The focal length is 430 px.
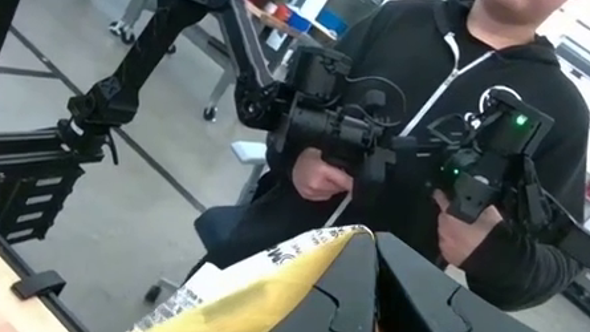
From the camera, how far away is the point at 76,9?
159.79 inches

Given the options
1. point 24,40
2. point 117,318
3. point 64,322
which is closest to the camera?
point 64,322

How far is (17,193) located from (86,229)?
131.4 cm

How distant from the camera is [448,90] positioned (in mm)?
699

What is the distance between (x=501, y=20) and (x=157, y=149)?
2.487m

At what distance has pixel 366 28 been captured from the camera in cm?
78.8

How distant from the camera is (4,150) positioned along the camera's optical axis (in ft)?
2.388

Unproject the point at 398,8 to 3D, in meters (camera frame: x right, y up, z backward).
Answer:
(0.189, 0.286, -0.770)

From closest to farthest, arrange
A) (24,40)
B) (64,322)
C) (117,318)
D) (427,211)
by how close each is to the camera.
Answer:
1. (64,322)
2. (427,211)
3. (117,318)
4. (24,40)

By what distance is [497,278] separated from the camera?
0.565 meters

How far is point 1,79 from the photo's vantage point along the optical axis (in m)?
2.570

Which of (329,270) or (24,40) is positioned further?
(24,40)

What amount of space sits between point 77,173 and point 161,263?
1.284 metres

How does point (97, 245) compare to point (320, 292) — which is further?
point (97, 245)

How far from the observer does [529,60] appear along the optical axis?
2.271 ft

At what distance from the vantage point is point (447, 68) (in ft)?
2.308

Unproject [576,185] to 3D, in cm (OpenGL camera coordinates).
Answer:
(45.9, -3.1, -66.3)

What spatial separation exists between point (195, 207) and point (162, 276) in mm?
642

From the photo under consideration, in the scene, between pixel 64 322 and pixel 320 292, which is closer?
pixel 320 292

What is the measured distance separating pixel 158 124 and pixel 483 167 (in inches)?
114.23

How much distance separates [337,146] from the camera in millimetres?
520

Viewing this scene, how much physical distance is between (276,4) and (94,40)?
5.219ft

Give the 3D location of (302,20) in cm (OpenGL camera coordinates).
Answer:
(7.1, 117.9, -350.7)
